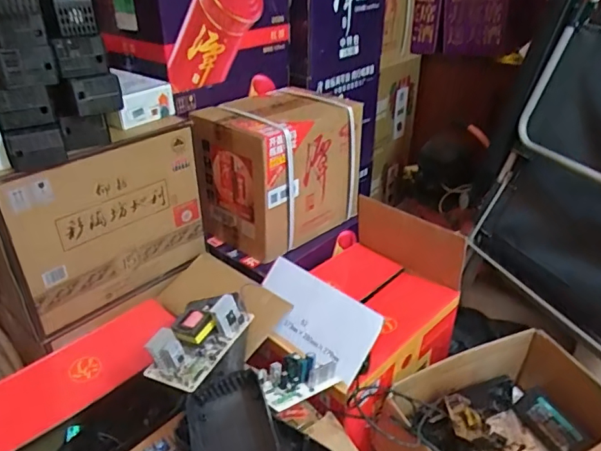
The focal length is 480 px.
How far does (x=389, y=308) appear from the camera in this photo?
3.357ft

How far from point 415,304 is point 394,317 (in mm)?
54

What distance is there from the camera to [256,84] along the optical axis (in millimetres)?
1131

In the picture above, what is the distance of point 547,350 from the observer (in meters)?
1.031

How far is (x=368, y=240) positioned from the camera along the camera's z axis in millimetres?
1156

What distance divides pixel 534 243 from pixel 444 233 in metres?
0.258

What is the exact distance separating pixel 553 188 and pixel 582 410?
485 mm

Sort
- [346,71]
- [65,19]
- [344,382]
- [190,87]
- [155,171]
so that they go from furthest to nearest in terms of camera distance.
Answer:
1. [346,71]
2. [190,87]
3. [155,171]
4. [344,382]
5. [65,19]

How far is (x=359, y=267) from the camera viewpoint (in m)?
1.114

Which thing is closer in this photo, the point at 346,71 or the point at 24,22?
the point at 24,22

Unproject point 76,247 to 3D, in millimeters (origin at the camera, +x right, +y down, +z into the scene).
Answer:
(-390, 39, 842)

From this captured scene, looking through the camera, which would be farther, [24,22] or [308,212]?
[308,212]

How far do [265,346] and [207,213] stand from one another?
1.157 ft

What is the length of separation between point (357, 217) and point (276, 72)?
1.312 ft

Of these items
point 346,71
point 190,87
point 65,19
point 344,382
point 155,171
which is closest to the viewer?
point 65,19

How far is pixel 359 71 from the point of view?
4.379 feet

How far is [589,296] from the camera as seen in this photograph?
99.1 centimetres

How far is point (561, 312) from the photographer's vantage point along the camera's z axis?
103.0 centimetres

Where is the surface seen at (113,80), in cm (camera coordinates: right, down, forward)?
(-29.2, -22.5, 75.1)

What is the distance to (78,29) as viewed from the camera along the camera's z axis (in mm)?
689

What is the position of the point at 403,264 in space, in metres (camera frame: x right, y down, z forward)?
(0.234, 0.088, 1.092)

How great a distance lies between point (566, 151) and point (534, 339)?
0.427 metres

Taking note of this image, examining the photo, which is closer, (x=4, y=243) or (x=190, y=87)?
(x=4, y=243)
